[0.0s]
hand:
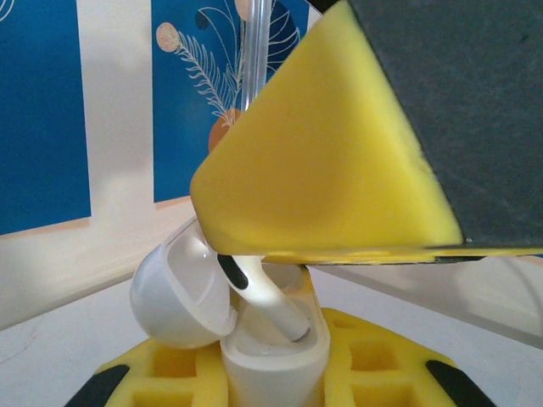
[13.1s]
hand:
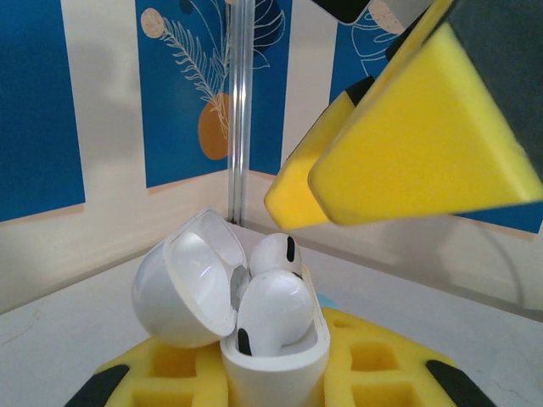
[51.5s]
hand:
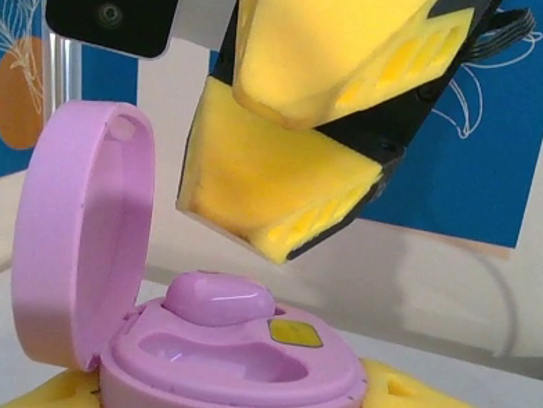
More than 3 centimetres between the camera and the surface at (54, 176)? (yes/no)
Yes.

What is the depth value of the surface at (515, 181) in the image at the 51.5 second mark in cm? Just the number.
65.7

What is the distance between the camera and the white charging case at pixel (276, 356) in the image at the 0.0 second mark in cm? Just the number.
5.6

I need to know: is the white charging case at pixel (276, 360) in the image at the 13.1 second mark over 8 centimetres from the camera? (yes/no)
No.

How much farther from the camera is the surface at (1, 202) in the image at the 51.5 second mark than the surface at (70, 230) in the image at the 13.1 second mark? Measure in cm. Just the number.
17.5

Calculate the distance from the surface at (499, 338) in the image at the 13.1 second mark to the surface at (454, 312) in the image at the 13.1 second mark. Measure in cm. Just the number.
7.1

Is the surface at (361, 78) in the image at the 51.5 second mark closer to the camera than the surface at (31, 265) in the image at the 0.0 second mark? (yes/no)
Yes.

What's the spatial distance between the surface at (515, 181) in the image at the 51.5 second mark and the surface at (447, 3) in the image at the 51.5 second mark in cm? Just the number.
60.7

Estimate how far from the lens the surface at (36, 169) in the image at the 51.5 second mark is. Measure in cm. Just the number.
6.3

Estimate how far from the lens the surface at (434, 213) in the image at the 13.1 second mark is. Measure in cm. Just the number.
6.5

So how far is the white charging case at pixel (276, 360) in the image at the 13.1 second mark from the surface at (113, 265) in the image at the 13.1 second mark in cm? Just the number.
67.4

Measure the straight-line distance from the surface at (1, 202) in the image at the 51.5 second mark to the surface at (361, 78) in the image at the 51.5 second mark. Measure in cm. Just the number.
75.8

